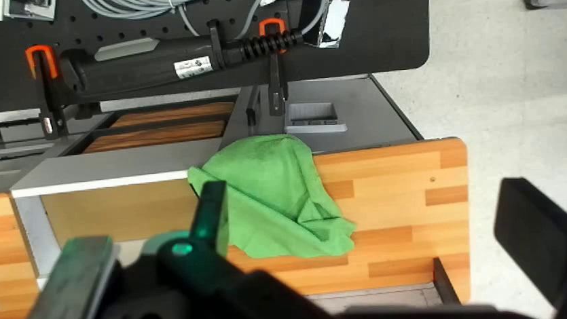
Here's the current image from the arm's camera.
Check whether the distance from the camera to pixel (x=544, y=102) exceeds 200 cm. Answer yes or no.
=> No.
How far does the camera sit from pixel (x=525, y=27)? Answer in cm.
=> Looks like 121.7 cm.
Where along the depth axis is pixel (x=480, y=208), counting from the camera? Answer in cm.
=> Roughly 140.1 cm.
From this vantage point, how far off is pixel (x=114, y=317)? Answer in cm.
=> Somewhere near 10.6 cm.
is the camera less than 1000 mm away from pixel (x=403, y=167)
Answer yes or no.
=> Yes.
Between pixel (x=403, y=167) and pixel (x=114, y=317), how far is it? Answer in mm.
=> That's roughly 676 mm.
